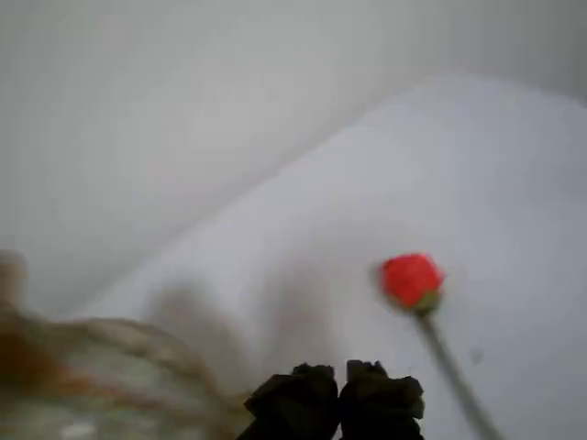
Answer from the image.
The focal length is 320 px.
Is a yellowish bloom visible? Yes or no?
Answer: no
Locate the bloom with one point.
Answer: (411,279)
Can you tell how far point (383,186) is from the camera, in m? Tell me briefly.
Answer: Depth: 0.328 m.
